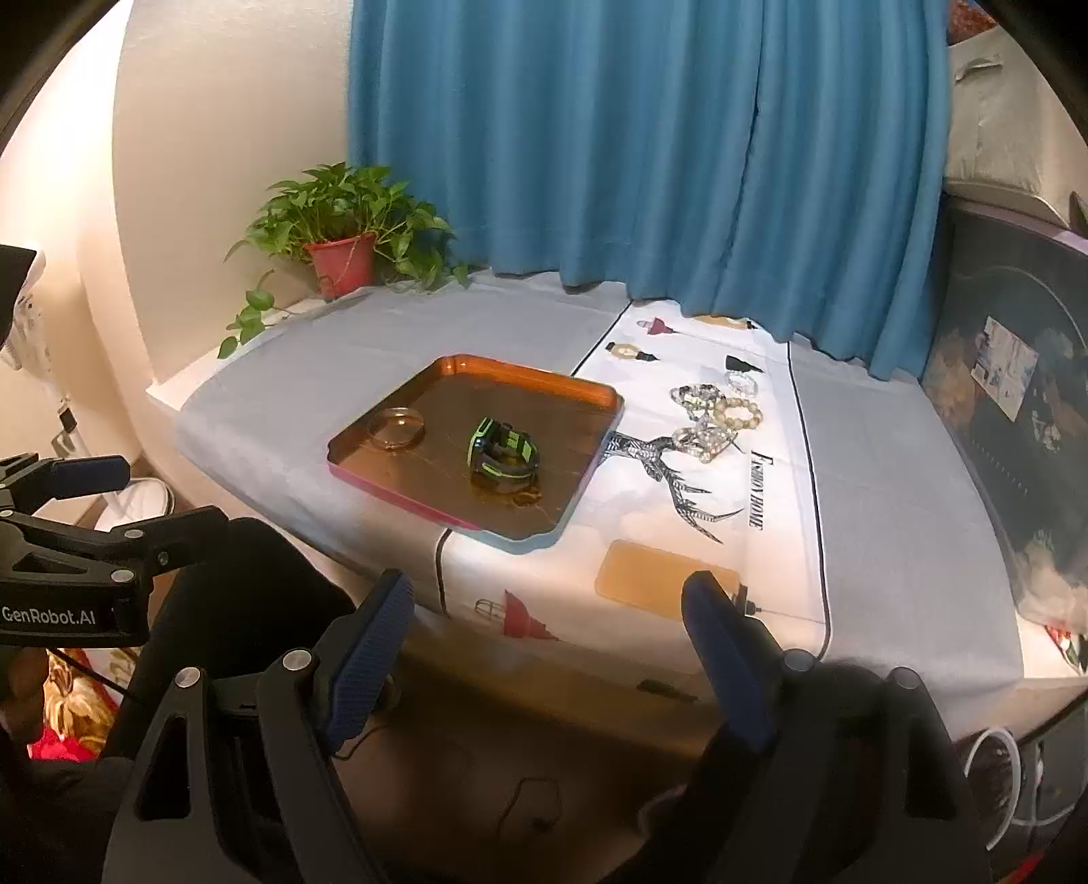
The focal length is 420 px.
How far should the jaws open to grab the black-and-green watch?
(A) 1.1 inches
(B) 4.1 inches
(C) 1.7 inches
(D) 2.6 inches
D
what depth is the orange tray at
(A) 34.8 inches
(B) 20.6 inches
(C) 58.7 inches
B
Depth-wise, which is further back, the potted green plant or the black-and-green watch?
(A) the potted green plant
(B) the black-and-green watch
A
